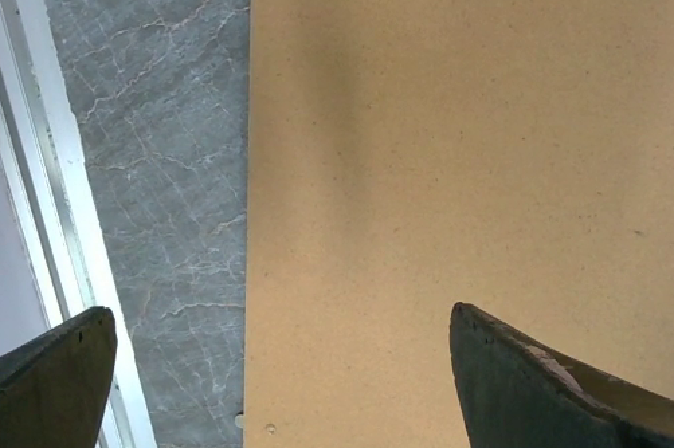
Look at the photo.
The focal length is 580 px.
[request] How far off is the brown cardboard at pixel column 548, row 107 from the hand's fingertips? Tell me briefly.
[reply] 13.4cm away.
